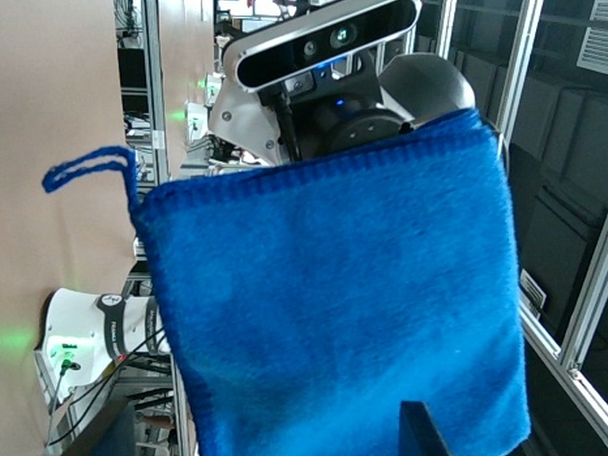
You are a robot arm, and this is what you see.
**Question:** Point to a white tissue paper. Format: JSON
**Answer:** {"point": null}

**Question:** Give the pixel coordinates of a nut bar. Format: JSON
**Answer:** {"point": null}

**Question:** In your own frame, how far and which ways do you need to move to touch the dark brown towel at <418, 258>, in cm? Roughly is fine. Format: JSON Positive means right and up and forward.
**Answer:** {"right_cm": null, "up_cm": null, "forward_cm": null}

